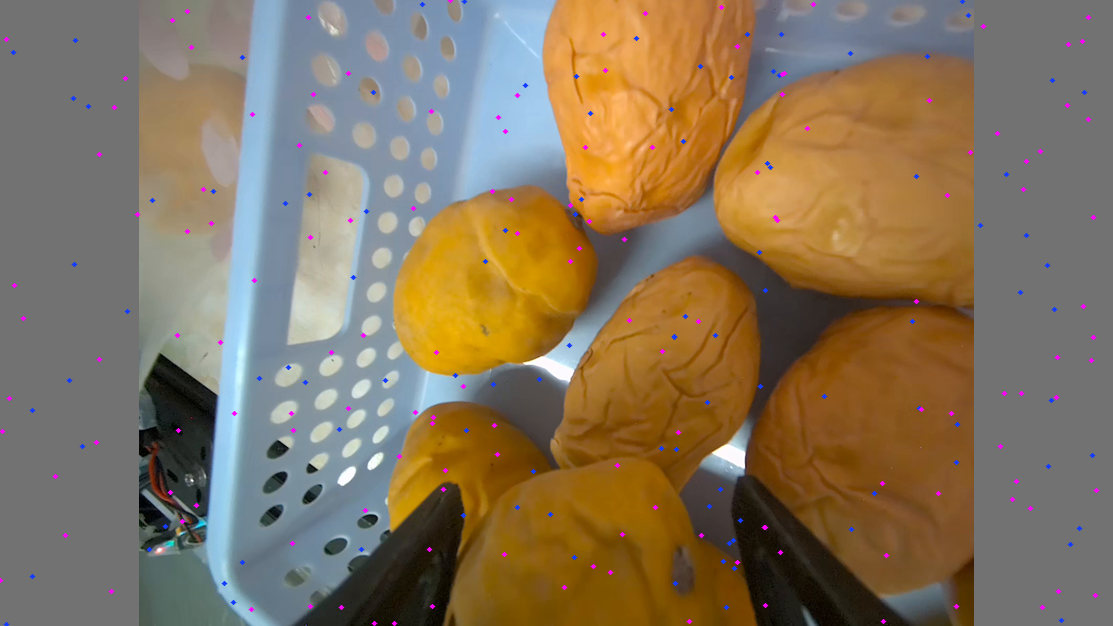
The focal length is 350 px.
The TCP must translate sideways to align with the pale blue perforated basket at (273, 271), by 0.112m to the left.
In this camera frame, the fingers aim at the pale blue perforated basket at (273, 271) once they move up.
